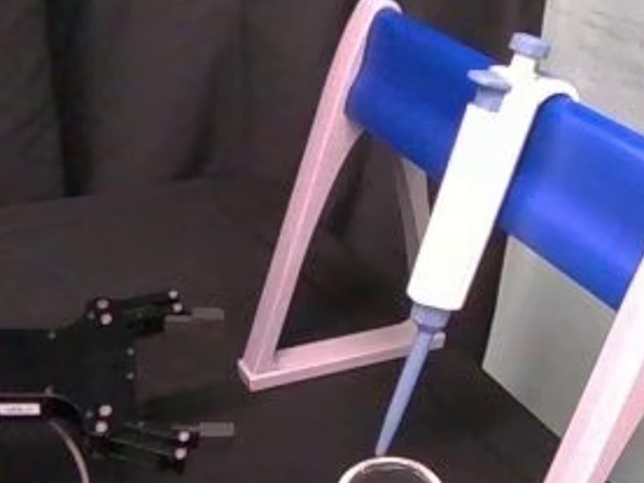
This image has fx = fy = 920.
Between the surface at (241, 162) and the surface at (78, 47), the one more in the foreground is the surface at (78, 47).
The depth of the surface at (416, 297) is 46 centimeters.
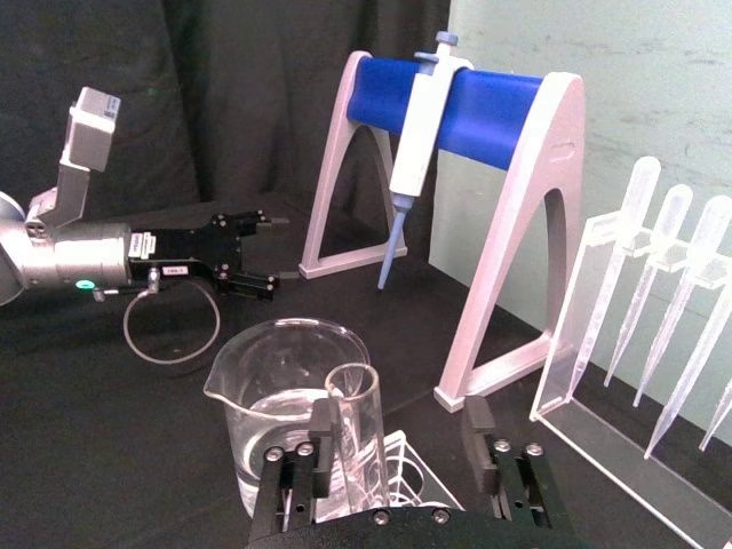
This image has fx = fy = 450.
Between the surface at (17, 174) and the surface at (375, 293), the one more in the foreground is the surface at (375, 293).
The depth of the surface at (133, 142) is 73 centimeters.
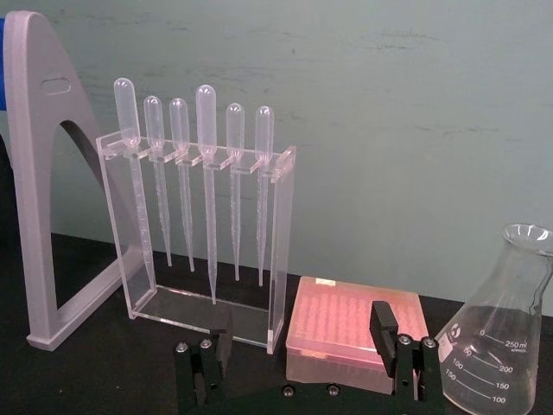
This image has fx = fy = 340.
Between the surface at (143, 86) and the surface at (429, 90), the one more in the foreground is the surface at (429, 90).
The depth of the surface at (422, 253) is 70 centimeters.
